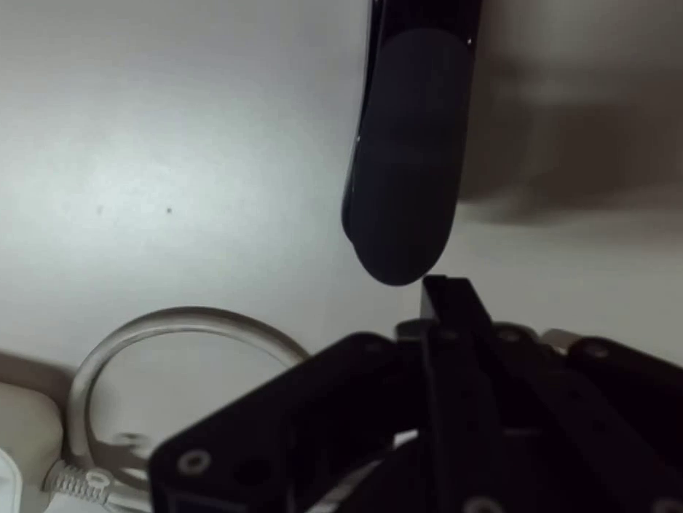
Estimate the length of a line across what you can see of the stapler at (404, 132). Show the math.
True size ≈ 3.6 cm
Opposite edges: (358, 126), (465, 141)
Apparent size = √((465 − 358)² + (141 − 126)²) = 108 px
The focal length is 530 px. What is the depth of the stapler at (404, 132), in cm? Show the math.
Depth = focal length × true size / apparent size = 530 × 3.6 / 108 = 17.7 cm
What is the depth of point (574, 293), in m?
0.26
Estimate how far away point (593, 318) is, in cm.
26.7
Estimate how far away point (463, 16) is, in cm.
16.9
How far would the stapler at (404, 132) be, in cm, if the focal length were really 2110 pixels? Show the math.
Depth = focal length × true size / apparent size = 2110 × 3.6 / 108 = 70.3 cm
